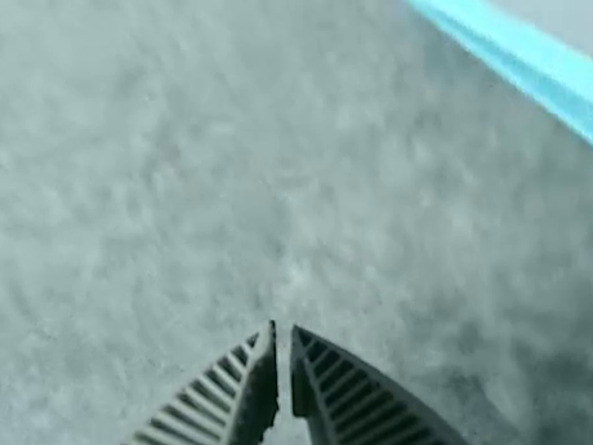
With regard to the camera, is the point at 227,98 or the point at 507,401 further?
the point at 227,98

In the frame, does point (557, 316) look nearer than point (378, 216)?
Yes

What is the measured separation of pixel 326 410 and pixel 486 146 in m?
0.135

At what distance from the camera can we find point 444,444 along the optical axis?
0.289 ft

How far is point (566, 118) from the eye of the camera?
19.6cm

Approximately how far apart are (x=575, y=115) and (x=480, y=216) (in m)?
0.048

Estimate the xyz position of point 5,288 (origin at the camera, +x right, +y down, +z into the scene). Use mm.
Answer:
(-129, 29, 269)

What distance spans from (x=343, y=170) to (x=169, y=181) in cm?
8.2

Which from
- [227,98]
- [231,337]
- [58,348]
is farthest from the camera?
[227,98]

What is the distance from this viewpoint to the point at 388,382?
0.343ft

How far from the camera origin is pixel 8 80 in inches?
13.84

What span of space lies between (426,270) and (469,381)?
0.039m

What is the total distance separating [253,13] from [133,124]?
0.080 meters

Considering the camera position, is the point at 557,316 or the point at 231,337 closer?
the point at 557,316

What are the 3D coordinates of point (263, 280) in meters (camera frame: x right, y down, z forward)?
(-0.012, 0.022, 0.216)

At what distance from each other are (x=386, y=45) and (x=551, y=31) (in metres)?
0.065

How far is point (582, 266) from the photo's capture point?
0.563 ft

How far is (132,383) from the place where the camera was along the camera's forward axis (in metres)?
0.218

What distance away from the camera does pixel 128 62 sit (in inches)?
12.31

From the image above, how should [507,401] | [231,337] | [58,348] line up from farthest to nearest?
1. [58,348]
2. [231,337]
3. [507,401]

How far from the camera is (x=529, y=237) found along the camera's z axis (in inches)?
7.18

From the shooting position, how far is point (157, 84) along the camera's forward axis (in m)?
0.294

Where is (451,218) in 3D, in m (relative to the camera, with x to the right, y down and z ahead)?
(0.053, -0.001, 0.196)
